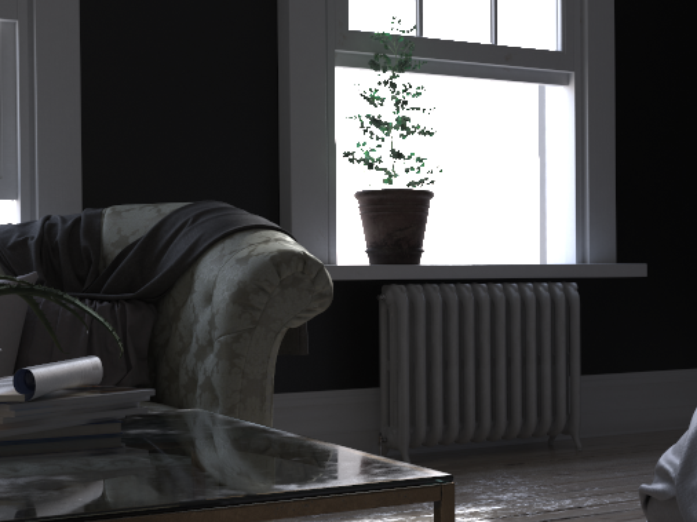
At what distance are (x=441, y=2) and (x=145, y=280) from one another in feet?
7.85

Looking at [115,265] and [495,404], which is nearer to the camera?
[115,265]

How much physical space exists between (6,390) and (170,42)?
11.4 ft

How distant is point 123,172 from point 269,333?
5.89 feet

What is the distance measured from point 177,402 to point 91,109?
165cm

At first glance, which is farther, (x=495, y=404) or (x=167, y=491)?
(x=495, y=404)

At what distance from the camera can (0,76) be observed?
504cm

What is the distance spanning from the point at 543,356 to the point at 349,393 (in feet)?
3.12

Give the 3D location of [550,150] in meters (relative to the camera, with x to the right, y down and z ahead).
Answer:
(1.09, -0.60, 6.59)

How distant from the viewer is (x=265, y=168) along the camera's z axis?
5597 mm

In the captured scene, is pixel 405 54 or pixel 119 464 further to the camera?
pixel 405 54

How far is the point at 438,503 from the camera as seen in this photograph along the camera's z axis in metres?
1.75

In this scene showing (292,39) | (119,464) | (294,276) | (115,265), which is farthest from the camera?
(292,39)

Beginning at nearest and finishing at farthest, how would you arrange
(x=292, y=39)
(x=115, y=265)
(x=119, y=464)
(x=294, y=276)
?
(x=119, y=464)
(x=294, y=276)
(x=115, y=265)
(x=292, y=39)

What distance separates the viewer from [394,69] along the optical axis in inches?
219

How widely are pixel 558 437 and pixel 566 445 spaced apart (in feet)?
0.61

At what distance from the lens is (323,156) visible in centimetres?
557

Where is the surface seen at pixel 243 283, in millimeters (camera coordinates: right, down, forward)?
(-323, 69, 3785)

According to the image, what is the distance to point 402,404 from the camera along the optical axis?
546 centimetres

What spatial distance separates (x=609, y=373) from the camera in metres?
6.45

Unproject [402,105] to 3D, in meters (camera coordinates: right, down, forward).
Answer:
(0.25, -0.70, 5.50)

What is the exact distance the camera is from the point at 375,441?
5775 millimetres

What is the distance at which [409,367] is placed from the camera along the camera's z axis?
18.4 ft
